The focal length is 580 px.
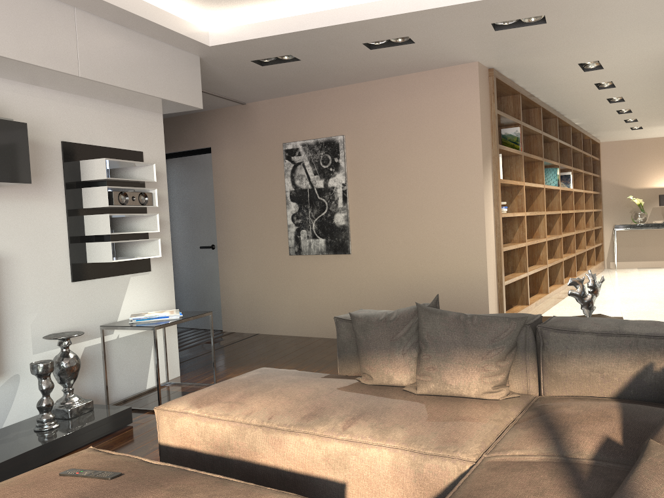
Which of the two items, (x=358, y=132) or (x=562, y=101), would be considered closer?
(x=358, y=132)

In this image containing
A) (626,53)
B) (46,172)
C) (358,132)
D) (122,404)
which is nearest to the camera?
(46,172)

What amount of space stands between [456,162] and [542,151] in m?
2.18

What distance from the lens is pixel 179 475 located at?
1.88 meters

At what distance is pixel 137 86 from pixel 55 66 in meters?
0.62

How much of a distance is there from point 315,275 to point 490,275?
6.05 feet

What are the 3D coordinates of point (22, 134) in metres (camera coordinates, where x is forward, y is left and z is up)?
(3.21, 1.61, 0.60)

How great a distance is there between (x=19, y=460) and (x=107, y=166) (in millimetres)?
2091

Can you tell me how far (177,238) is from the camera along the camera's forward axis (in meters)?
7.14

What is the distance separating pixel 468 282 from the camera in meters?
5.03

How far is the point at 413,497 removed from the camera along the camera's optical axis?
1.95m

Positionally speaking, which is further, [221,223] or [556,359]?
[221,223]

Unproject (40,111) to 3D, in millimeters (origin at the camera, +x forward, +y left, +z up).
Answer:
(3767, 1777, 846)

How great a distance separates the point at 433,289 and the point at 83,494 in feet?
12.7

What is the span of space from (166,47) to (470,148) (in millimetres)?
2541

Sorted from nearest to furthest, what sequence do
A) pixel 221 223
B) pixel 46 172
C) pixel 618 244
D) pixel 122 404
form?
1. pixel 46 172
2. pixel 122 404
3. pixel 221 223
4. pixel 618 244

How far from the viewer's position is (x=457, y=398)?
2.35m

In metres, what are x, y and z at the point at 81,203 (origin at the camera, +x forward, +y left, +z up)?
(4.00, 1.64, 0.30)

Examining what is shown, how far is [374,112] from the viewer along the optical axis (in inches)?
215

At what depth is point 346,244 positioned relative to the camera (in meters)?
5.70

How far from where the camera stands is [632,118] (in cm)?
807

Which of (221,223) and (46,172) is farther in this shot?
(221,223)

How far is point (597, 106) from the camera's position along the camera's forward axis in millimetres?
7067
